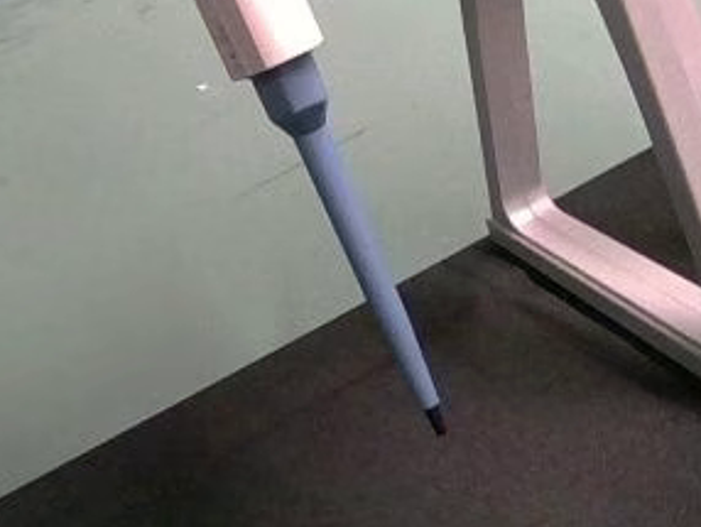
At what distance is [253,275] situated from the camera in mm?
751

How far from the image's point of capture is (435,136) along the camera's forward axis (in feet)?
2.56

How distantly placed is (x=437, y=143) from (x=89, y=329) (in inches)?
12.19

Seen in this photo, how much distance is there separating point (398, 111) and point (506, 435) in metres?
0.45

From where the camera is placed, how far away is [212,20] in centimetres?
22.6

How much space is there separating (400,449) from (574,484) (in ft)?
0.22

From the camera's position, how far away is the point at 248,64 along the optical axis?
0.23 m

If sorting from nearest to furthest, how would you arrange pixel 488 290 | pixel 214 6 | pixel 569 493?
1. pixel 214 6
2. pixel 569 493
3. pixel 488 290

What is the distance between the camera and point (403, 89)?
75.2 centimetres

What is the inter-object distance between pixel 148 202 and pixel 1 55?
148 millimetres

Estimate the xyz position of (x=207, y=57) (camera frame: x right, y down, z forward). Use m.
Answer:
(-0.103, -0.147, 0.679)

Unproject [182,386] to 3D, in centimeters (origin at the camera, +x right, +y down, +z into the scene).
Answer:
(-13.3, 9.6, 75.5)

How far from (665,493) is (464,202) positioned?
523 mm

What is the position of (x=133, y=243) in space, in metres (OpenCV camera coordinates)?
(-0.160, -0.015, 0.699)

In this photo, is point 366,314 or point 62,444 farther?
point 62,444

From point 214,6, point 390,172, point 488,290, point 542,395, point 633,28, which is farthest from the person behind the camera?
point 390,172

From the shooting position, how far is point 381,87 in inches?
29.25

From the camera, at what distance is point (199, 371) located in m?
0.76

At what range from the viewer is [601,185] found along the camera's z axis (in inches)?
19.10

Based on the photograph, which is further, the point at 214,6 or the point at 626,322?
the point at 626,322

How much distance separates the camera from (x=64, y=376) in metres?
0.71

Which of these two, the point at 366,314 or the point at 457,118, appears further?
the point at 457,118

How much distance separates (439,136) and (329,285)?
14.8 cm
